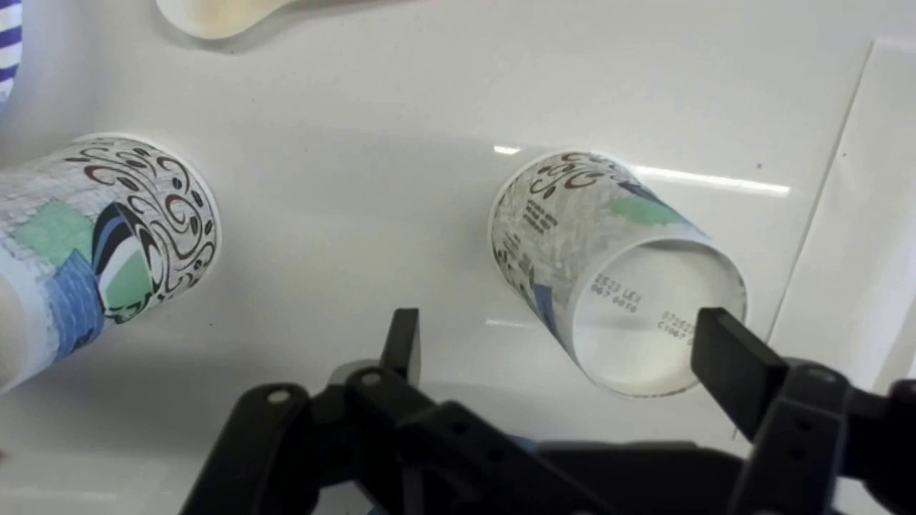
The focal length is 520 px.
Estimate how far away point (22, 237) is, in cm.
16.5
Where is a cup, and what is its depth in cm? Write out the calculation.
Location: (612, 267)
Opposite edges: (551, 332), (673, 210)
Span in the image = √((673 − 551)² + (332 − 210)²) = 173 px
True span ≈ 5.9 cm
Distance from the camera = focal length × true span ÷ span in the image = 520 × 5.9 ÷ 173 = 17.7 cm
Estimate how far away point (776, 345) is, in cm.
31.0
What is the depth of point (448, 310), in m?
0.292
